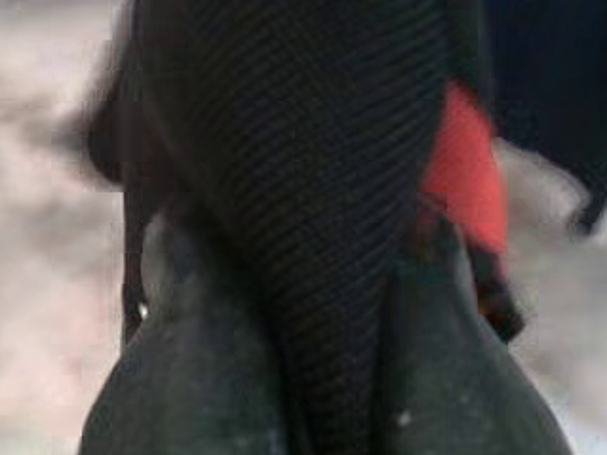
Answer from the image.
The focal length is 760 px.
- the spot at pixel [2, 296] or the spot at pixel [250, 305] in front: spot at pixel [250, 305]
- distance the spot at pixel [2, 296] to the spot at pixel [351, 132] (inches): 33
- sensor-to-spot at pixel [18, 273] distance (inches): 33
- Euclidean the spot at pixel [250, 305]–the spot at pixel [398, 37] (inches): 1
